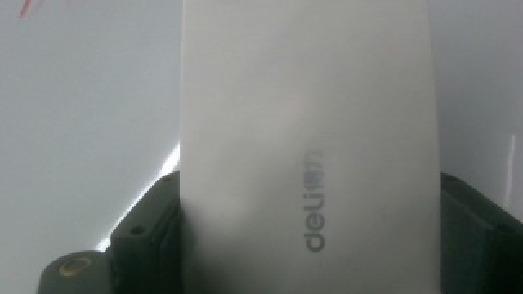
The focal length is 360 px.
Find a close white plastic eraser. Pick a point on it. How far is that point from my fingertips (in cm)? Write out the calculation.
Where the fingertips would meet: pixel (303, 191), depth ≈ 11.2 cm
Close white plastic eraser: pixel (311, 175), depth ≈ 8.4 cm
Ahead = object depth - fingertip depth = 8.4 - 11.2 = -2.8 cm
Right of the fingertips ≈ -0.1 cm
Down from the fingertips ≈ -0.6 cm
Straight-line distance = √(ahead² + right² + down²) = √((-2.8)² + (-0.1)² + (-0.6)²) = 2.9 cm
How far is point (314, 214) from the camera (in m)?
0.084
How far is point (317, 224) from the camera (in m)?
0.084
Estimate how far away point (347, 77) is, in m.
0.086
